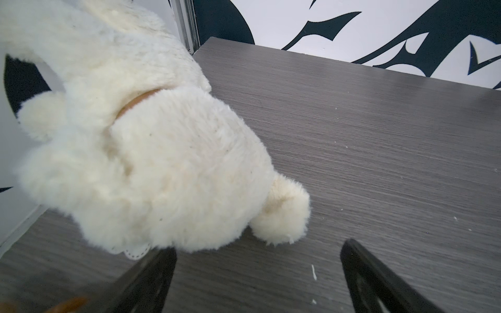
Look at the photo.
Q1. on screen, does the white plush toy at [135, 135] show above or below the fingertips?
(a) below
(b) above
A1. b

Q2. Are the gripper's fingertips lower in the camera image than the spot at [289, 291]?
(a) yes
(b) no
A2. b

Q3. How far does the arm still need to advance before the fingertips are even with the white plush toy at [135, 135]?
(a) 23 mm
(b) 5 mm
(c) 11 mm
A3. a

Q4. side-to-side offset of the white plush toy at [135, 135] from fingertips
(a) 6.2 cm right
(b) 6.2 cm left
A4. b

